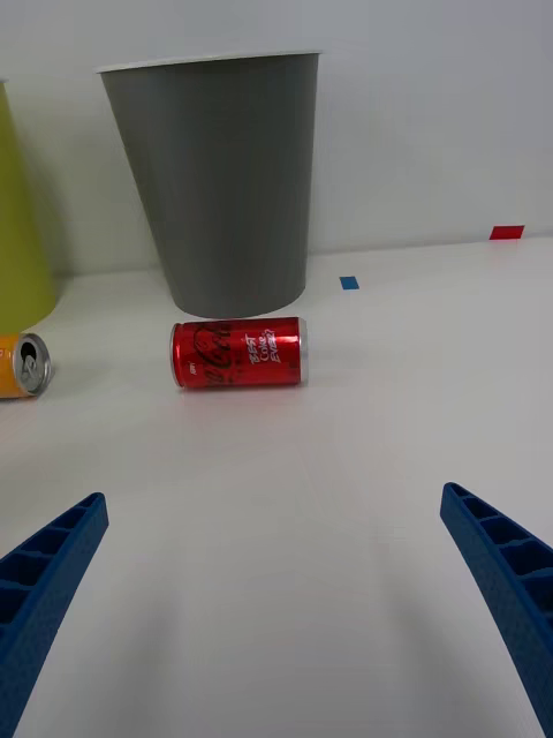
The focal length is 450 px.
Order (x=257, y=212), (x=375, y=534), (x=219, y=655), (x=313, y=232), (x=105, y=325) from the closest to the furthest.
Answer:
(x=219, y=655), (x=375, y=534), (x=257, y=212), (x=105, y=325), (x=313, y=232)

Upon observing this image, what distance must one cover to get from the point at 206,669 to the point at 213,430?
0.16m

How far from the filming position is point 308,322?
0.46 metres

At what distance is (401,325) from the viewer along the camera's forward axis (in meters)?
0.44

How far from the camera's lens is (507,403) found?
335 mm

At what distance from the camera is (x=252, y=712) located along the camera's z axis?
183mm

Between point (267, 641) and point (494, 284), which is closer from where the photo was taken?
point (267, 641)

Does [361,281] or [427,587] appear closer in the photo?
[427,587]

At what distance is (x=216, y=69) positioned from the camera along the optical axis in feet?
1.10

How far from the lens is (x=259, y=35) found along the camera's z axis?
0.48 meters

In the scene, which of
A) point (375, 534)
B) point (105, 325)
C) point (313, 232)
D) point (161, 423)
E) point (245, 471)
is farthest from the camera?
point (313, 232)

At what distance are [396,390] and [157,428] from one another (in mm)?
187

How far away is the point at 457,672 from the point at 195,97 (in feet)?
1.31

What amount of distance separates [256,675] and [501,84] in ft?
2.06

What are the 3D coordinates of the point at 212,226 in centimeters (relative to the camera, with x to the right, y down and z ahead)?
(-5.8, -13.3, 41.8)

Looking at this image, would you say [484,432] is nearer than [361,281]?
Yes

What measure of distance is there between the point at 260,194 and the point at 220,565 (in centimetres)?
31.4

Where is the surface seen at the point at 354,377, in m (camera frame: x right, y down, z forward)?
(0.066, 0.006, 0.374)

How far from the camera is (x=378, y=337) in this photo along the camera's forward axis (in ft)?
1.40

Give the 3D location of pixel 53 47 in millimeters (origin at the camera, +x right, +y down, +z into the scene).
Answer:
(-233, -340, 472)

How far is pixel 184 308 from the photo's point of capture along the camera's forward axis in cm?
49.4

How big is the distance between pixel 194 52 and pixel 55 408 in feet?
1.32

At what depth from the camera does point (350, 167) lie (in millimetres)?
560
